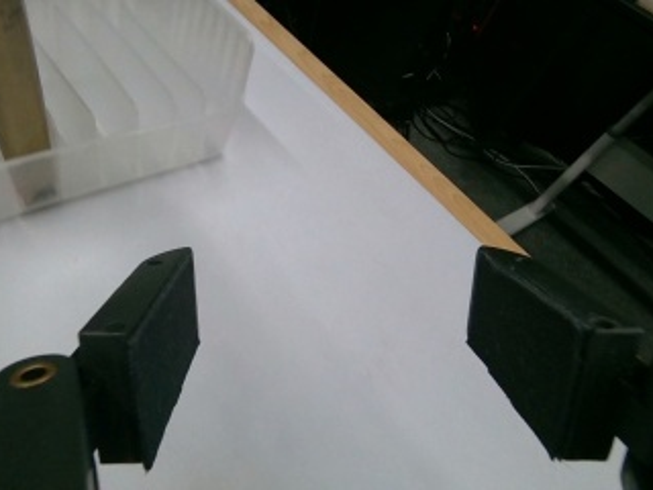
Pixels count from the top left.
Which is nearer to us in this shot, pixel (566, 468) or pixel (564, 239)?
pixel (566, 468)
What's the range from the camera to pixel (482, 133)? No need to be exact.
1872mm
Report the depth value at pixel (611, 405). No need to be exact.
72mm
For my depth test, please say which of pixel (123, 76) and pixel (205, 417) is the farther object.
pixel (123, 76)
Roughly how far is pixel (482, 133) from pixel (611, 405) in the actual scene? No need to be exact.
1956mm
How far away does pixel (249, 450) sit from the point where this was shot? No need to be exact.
229mm
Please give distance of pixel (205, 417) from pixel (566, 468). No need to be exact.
232mm
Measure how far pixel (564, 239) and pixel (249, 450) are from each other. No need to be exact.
1681mm
